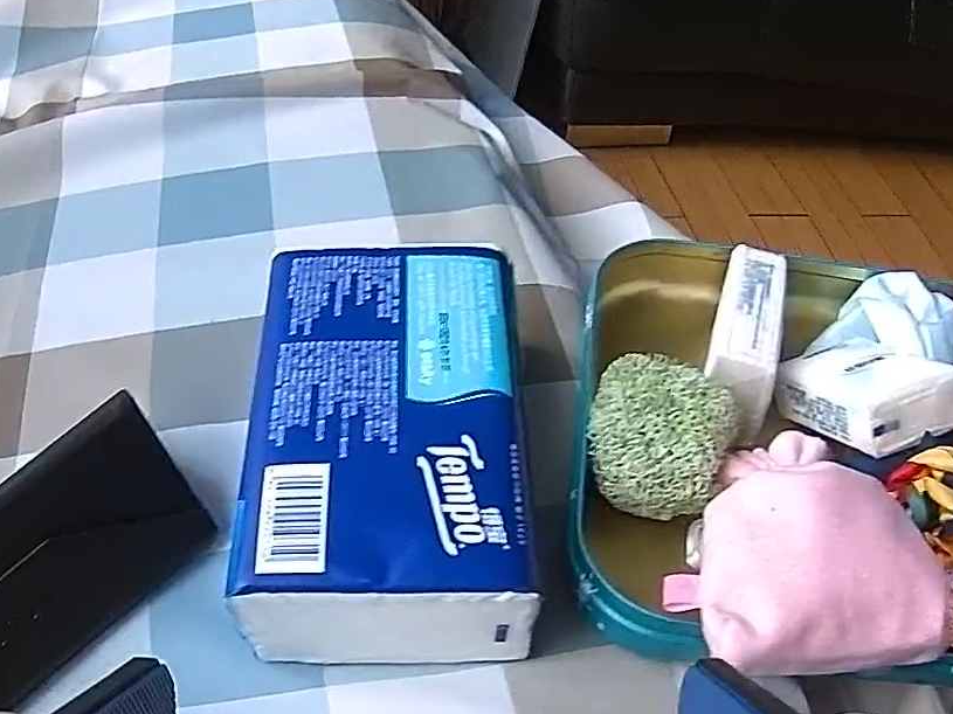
Question: Physically speaking, which is wider, the green scrubber or the blue tissue pack?
Answer: The blue tissue pack.

Question: Toward which side of the frame must the pink pouch be moved to get to the green scrubber? Say left or right.
Answer: Left.

Question: From the camera's view, to reach the pink pouch, which way must the blue tissue pack travel horizontally?
Answer: Right.

